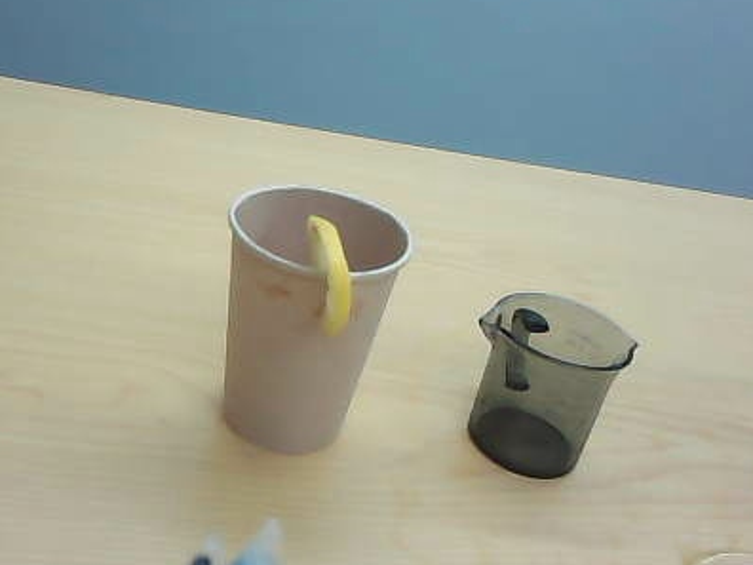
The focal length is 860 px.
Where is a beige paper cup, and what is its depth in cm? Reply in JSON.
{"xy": [289, 373], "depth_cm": 33.6}
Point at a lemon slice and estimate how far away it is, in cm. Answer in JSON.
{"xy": [328, 250], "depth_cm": 29.1}
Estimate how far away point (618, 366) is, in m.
0.34
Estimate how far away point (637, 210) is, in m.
0.69
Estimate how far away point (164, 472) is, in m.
0.33
